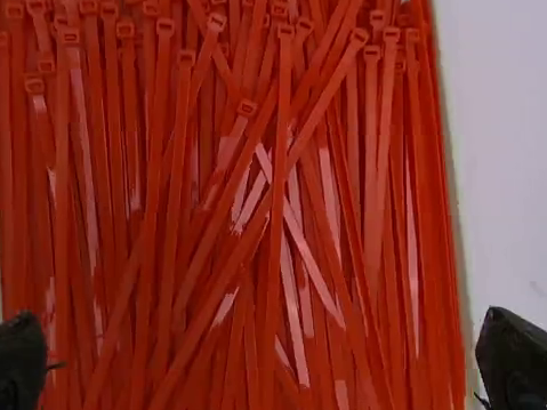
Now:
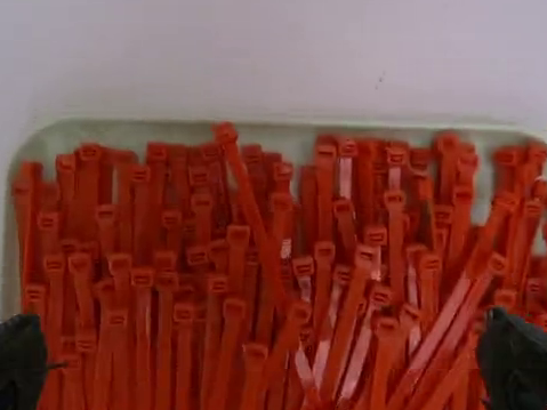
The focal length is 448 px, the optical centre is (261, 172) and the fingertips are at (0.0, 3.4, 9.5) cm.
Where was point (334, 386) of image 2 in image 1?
[250, 79]
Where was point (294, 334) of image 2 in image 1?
[214, 38]
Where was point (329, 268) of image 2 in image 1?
out of view
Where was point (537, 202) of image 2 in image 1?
out of view
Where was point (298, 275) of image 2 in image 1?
[214, 3]
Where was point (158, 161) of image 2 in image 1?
out of view
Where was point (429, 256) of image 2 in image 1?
out of view
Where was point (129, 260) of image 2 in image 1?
out of view
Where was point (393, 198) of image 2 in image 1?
out of view
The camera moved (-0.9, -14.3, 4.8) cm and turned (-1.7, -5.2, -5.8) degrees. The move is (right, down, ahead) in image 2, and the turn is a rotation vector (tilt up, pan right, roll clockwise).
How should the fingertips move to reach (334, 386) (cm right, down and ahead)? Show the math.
Match in image 1: (250, 79)
Lens distortion: small
Without the rotation = (250, 79) rotated by (1.7, 5.2, 5.8) degrees = (301, 66)
Shift in y = 66 − 386 = -320 px
Pixels from centre = 66 − 172 = -106 px
Depth = (focal length × move down − pixels from centre × move ahead) ÷ shift = (448 × (-14.3) − (-106) × 4.8) ÷ (-320) = (-6406.4 − (-508.8)) ÷ (-320) = -5897.6 ÷ (-320) = 18.4 cm
Right of the camera = (x − centre x) × depth ÷ focal length = (334 − 261) × 18.4 ÷ 448 = 3.0 cm
Down from the camera = (y − centre y) × depth ÷ focal length = (386 − 172) × 18.4 ÷ 448 = 8.8 cm
From the fingertips = (right, down, depth) − fingertips = (3.0, 8.8, 18.4) − (0.0, 3.4, 9.5) = (3.0, 5.4, 8.9) cm
Between the fingers? no
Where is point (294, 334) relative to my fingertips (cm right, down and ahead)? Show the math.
Match in image 1: (214, 38)
Lens distortion: small
Without the rotation = (214, 38) rotated by (1.7, 5.2, 5.8) degrees = (269, 22)
Shift in y = 22 − 334 = -312 px
Pixels from centre = 22 − 172 = -150 px
Depth = (focal length × move down − pixels from centre × move ahead) ÷ shift = (448 × (-14.3) − (-150) × 4.8) ÷ (-312) = (-6406.4 − (-720)) ÷ (-312) = -5686.4 ÷ (-312) = 18.2 cm
Right of the camera = (x − centre x) × depth ÷ focal length = (294 − 261) × 18.2 ÷ 448 = 1.3 cm
Down from the camera = (y − centre y) × depth ÷ focal length = (334 − 172) × 18.2 ÷ 448 = 6.6 cm
From the fingertips = (right, down, depth) − fingertips = (1.3, 6.6, 18.2) − (0.0, 3.4, 9.5) = (1.3, 3.2, 8.7) cm
Between the fingers? no
